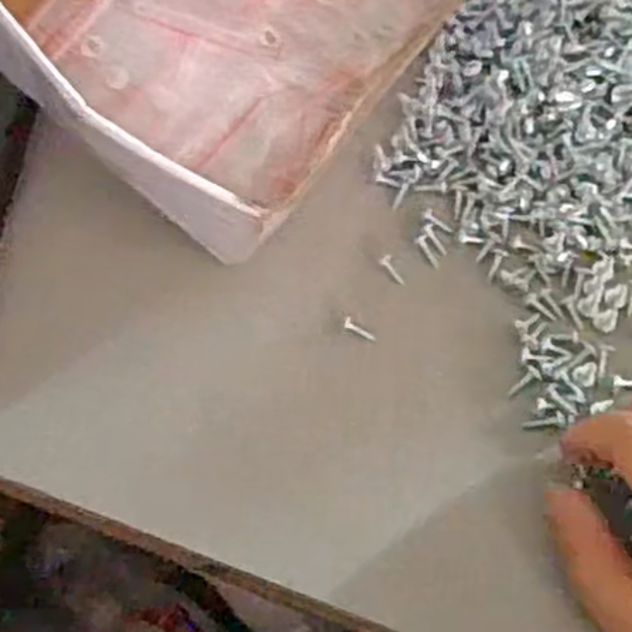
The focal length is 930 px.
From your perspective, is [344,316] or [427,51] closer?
[344,316]

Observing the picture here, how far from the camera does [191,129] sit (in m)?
0.372

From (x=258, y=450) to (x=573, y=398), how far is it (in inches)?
4.79

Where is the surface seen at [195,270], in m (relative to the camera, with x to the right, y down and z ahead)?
(-0.050, -0.019, 0.378)

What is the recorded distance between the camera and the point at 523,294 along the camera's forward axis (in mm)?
375

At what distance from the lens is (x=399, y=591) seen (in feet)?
1.098

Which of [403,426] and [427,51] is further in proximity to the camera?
[427,51]

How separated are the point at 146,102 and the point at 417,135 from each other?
11.8 centimetres

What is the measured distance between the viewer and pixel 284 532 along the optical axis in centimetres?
33.9

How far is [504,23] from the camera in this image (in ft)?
1.359

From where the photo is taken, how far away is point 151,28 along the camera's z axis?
0.386 meters

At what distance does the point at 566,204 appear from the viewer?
0.387 m

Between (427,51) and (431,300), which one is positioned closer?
(431,300)

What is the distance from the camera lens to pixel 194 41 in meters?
0.386

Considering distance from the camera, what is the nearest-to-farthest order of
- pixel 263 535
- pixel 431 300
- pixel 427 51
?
pixel 263 535 < pixel 431 300 < pixel 427 51

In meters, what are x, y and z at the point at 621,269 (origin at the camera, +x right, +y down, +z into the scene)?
(0.123, -0.019, 0.379)

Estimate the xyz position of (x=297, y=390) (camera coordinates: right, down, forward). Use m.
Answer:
(-0.007, 0.029, 0.360)

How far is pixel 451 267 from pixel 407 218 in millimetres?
28

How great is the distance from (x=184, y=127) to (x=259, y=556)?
0.558ft

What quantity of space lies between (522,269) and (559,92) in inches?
3.11

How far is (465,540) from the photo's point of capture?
0.341 metres

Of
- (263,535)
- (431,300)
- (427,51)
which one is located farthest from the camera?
(427,51)

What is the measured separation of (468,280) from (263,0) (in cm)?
15.1
